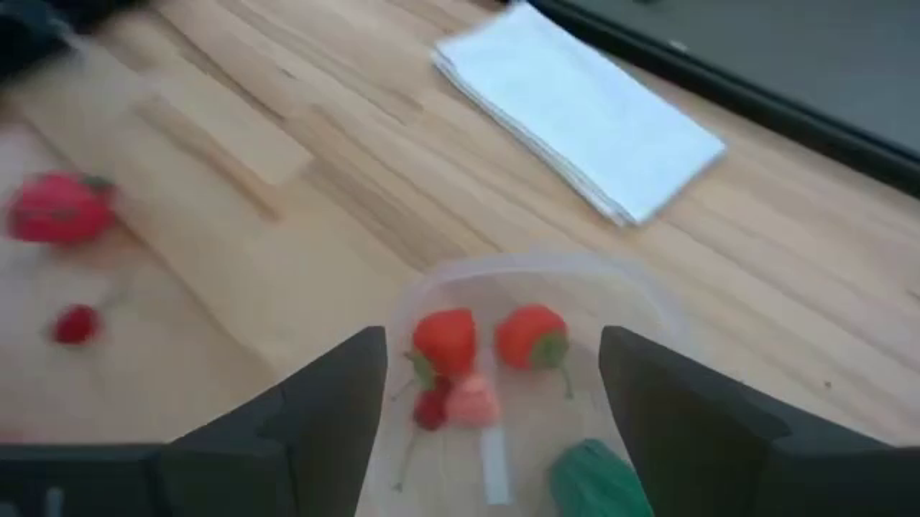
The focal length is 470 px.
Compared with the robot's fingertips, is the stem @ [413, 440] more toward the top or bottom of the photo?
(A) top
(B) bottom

(B)

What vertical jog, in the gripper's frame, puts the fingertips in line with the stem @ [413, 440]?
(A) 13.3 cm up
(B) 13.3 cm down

(B)

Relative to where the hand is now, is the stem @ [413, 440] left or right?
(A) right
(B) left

(B)

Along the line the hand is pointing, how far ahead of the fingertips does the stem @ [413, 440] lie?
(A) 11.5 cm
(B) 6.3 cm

(A)

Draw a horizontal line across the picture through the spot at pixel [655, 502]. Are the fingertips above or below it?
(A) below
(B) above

(B)

